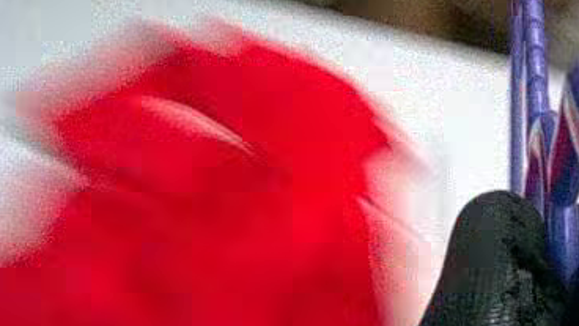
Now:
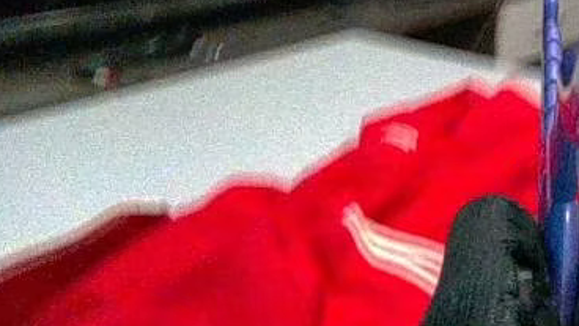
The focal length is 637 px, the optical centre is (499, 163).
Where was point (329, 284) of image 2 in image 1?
out of view
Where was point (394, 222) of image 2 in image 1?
out of view
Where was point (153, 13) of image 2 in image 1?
out of view
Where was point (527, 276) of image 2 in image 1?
on the gripper
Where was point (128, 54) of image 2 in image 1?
out of view
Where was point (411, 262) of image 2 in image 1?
out of view
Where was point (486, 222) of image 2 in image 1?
on the gripper
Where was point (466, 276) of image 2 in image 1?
on the gripper
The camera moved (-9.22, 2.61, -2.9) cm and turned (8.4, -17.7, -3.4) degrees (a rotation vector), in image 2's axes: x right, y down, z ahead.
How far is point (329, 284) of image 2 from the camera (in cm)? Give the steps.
Same point in image 1: out of view, so can't triangulate
Depth ≈ 28.6 cm
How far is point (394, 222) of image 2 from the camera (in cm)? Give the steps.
Same point in image 1: out of view, so can't triangulate
Depth ≈ 34.2 cm
